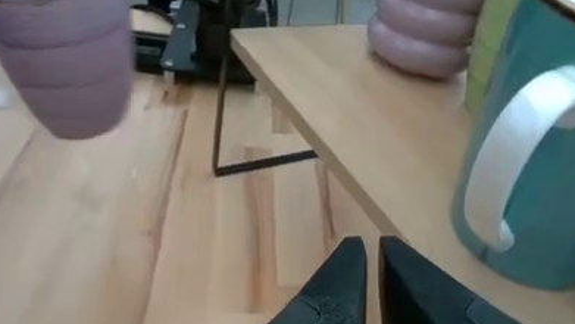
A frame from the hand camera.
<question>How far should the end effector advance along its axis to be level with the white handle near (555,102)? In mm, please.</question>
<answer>about 51 mm</answer>
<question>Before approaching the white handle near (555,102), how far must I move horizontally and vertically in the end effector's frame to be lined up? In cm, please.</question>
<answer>right: 6.0 cm; up: 2.4 cm</answer>
